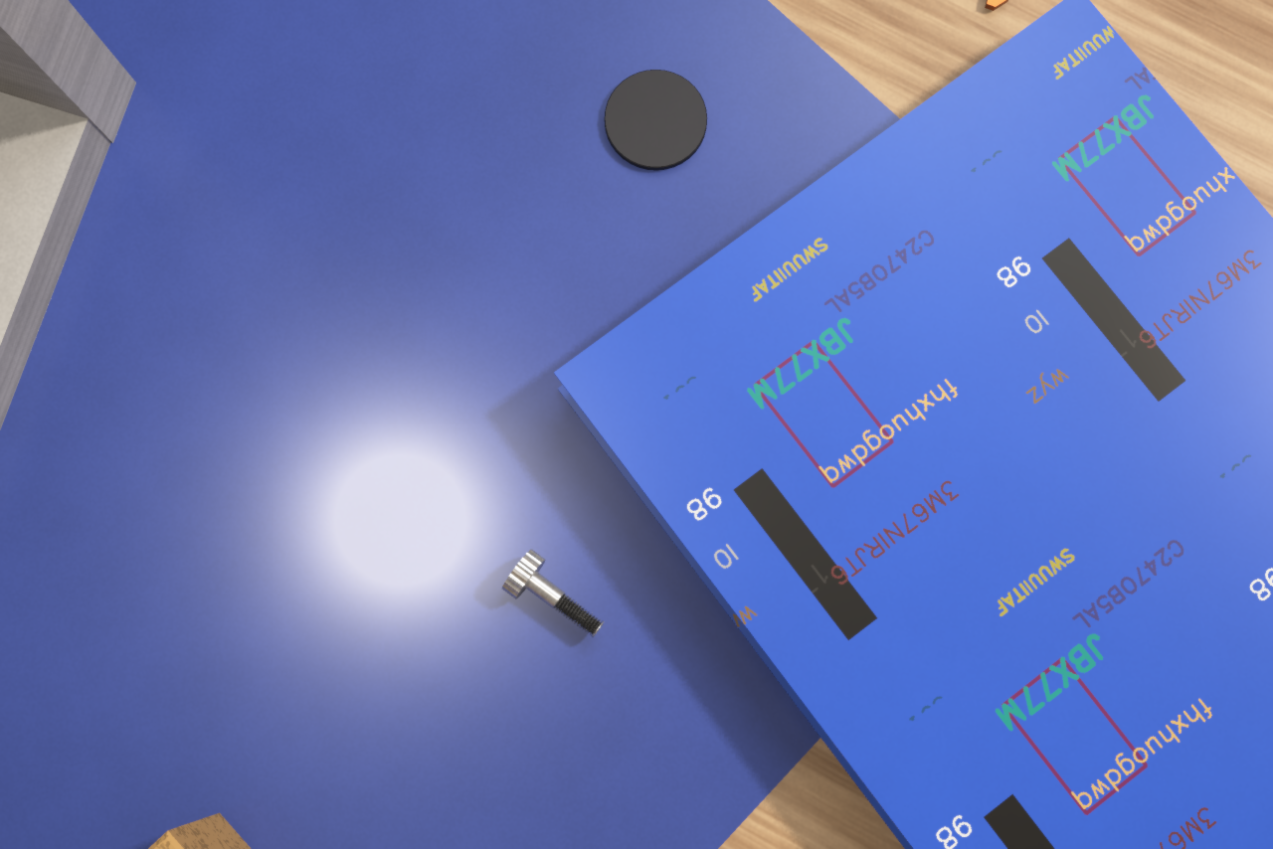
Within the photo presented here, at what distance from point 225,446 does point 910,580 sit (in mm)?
137

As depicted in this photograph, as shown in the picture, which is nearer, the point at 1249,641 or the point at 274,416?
the point at 1249,641

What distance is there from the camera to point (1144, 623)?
0.29 m

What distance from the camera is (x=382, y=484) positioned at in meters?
0.31

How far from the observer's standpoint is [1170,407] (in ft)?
0.97

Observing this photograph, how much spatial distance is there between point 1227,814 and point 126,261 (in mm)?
238

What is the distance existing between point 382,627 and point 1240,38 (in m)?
0.22

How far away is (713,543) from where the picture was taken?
0.29 m

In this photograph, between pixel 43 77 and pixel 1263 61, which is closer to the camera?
pixel 43 77

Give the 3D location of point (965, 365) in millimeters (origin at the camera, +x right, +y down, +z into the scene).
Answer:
(63, -11, 296)

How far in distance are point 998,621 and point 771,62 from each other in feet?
0.41

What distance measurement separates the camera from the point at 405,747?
0.30 metres

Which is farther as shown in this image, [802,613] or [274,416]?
[274,416]

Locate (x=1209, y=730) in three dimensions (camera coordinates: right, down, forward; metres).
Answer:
(0.105, 0.056, 0.285)

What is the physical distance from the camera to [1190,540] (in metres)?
0.29

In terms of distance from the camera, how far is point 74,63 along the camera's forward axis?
293 mm

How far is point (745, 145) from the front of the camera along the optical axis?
32.1 centimetres
